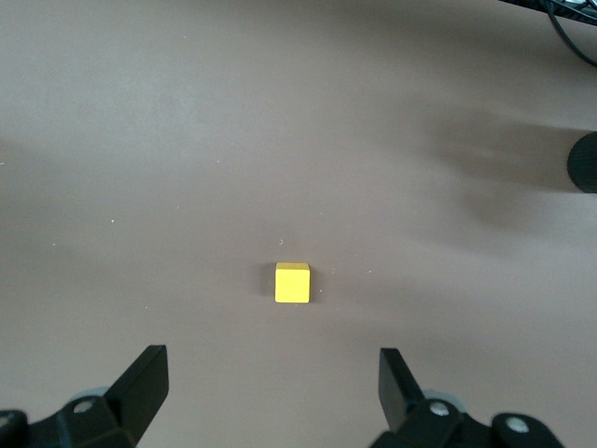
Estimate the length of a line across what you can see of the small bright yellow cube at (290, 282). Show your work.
Actual size ≈ 4.9 cm
Edge pixels: (275, 282), (309, 282)
Size in pixels = 309 − 275 = 34 px
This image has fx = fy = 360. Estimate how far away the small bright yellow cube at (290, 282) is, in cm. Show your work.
Distance from the camera = focal length × actual size / size in pixels = 360 × 4.9 / 34 = 51.9 cm
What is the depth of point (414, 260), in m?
0.573
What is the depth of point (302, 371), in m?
0.594
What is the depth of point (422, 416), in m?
0.102
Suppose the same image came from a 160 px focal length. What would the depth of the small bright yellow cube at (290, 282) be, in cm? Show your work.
Distance from the camera = focal length × actual size / size in pixels = 160 × 4.9 / 34 = 23.1 cm
